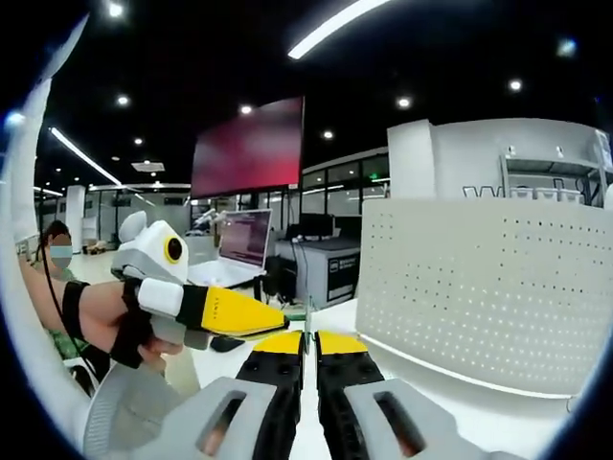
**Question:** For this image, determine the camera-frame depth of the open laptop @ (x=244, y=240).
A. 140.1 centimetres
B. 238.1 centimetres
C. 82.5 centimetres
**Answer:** C. 82.5 centimetres

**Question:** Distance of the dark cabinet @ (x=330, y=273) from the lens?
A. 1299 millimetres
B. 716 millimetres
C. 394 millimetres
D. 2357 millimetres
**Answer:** D. 2357 millimetres

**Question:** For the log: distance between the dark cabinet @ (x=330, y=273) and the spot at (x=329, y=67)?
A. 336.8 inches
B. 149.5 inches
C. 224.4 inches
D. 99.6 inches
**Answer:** D. 99.6 inches

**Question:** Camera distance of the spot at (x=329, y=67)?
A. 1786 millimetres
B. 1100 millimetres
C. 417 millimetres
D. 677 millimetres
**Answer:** A. 1786 millimetres

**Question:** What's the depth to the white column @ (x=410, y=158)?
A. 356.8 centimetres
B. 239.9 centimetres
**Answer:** B. 239.9 centimetres

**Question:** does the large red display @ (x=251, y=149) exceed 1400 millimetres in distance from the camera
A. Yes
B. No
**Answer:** B. No

